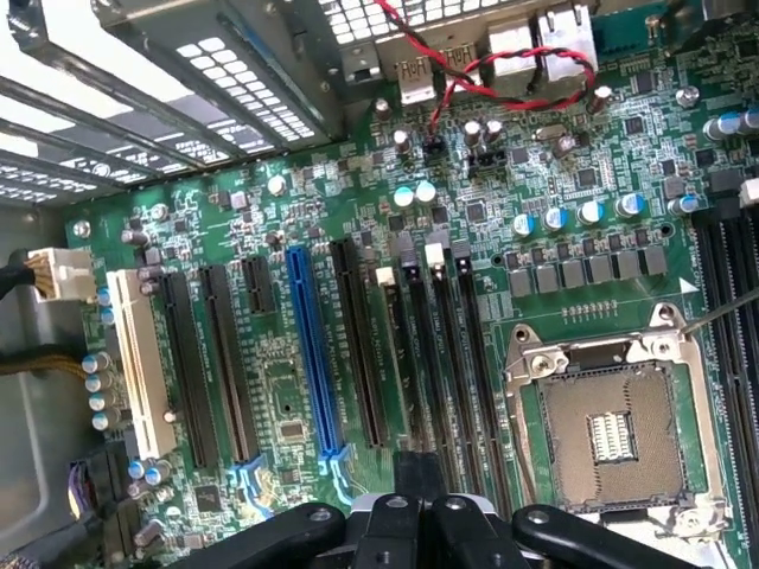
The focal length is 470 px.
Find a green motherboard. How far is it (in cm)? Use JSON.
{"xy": [425, 289], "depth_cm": 19.5}
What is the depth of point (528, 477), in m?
0.196
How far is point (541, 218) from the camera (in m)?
0.192
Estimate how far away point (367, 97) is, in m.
0.199
